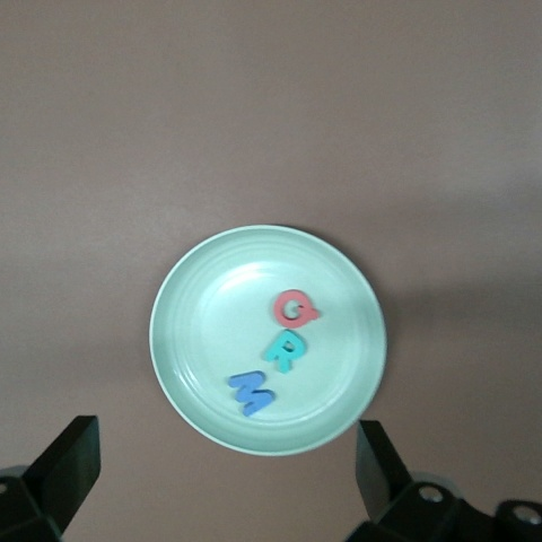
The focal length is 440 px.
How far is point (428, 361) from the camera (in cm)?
37.8
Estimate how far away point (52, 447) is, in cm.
13.1
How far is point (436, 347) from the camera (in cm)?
37.5
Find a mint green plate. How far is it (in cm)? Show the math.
Pixel: (213, 324)
Endpoints: (150, 340), (385, 340)
Size in the image = 385 - 150 = 235 px
Real size ≈ 19.9 cm
Depth = focal length × real size / size in the image = 440 × 19.9 / 235 = 37.3 cm
